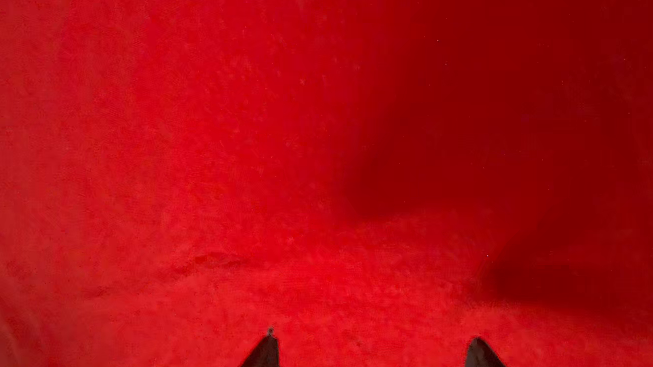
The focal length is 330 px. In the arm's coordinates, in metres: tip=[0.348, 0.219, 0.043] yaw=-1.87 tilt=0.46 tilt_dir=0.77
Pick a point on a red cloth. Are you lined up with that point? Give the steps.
Red cloth: at (323, 100)
Going straight down, the gripper lands at: (404, 289)
Error right in the image ≈ -0.031 m
Error up in the image ≈ 0.062 m
Image right, in the arm's axes = (cos(yaw), sin(yaw)) = (cos(-1.87), sin(-1.87)) = (-0.295, -0.956)
Image up, in the arm's axes = (-sin(yaw), cos(yaw)) = (0.956, -0.295)
Move = error right * image right + error up * image up = -0.031 * (-0.295, -0.956) + 0.062 * (0.956, -0.295) = (0.068, 0.011) m
Goal = tip + move = (0.348, 0.219) + (0.068, 0.011) = (0.416, 0.230) m
Length of the move = sqrt(0.068^2 + 0.011^2) = 0.069 m
Lined up (within 0.02 m)? 0.069 >= 0.02, so no
